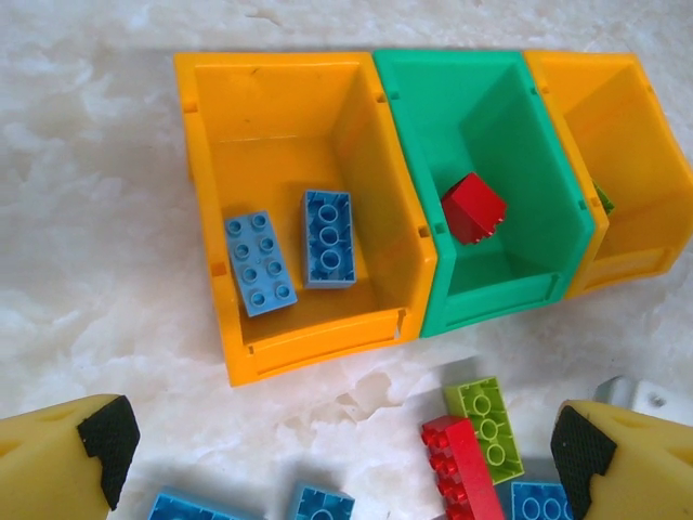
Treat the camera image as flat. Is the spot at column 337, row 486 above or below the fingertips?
The spot at column 337, row 486 appears below the fingertips in the camera image.
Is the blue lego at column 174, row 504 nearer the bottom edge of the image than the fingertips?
Yes.
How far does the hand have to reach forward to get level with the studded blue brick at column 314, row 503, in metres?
Roughly 0.088 metres ahead of the tips.
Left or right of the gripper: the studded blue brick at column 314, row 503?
The answer is left.
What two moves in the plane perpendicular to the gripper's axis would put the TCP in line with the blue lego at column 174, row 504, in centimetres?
Shift 8.8 centimetres left and 13.9 centimetres down.
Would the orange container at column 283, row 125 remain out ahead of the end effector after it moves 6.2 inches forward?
Yes
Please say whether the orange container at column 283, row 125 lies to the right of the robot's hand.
No
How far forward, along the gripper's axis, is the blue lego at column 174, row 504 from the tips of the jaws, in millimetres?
Close to 74 millimetres.
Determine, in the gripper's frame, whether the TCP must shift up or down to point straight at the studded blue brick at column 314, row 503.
Go down.
